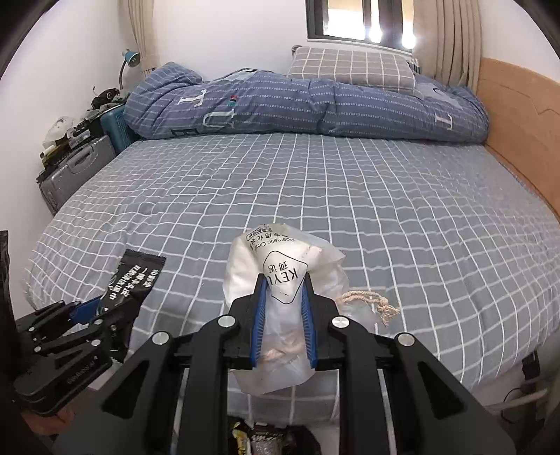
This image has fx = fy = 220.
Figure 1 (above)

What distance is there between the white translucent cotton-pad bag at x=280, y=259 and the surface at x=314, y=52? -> about 117.7 centimetres
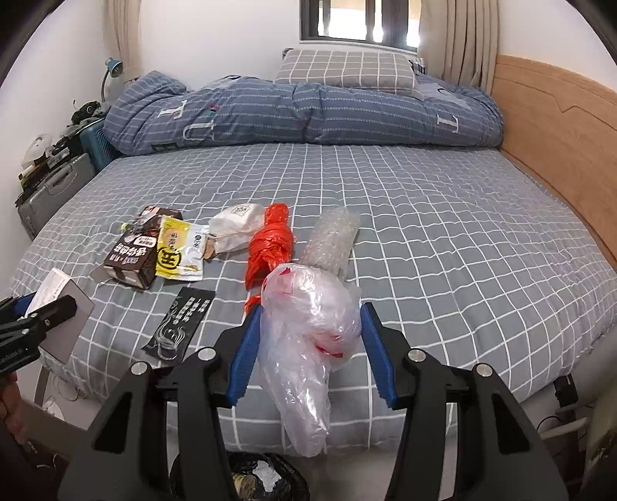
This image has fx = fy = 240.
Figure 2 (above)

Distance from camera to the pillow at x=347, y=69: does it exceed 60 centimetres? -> yes
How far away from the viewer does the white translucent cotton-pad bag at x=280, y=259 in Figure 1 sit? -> about 12.3 centimetres
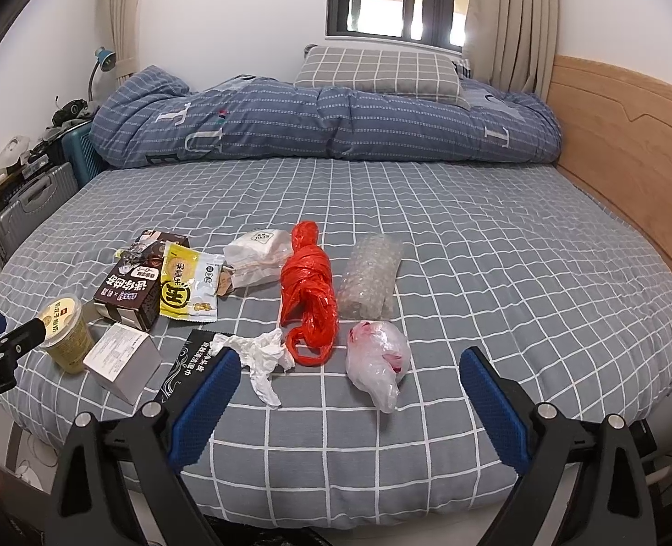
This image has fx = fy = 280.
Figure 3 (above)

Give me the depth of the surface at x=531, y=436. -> about 5.4 centimetres
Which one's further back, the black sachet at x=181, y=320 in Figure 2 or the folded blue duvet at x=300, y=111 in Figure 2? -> the folded blue duvet
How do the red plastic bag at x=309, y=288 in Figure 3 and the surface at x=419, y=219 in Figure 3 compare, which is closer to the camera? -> the red plastic bag at x=309, y=288 in Figure 3
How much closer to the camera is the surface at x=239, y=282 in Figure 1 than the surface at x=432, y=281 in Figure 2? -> 20.5 centimetres
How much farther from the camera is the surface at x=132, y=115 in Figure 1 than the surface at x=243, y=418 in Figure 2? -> 60.9 centimetres
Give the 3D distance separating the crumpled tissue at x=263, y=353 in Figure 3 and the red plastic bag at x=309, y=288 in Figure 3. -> about 8.1 centimetres
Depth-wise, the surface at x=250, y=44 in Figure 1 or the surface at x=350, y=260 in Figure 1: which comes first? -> the surface at x=350, y=260 in Figure 1
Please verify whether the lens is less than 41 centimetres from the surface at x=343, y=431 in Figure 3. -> yes
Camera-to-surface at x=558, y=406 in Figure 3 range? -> about 21.1 centimetres
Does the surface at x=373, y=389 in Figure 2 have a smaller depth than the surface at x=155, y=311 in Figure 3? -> yes
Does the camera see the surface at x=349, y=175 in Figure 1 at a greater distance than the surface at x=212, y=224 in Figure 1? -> yes
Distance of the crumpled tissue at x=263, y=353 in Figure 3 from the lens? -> about 24.5 centimetres
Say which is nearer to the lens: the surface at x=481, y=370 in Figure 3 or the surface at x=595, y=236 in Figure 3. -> the surface at x=481, y=370 in Figure 3
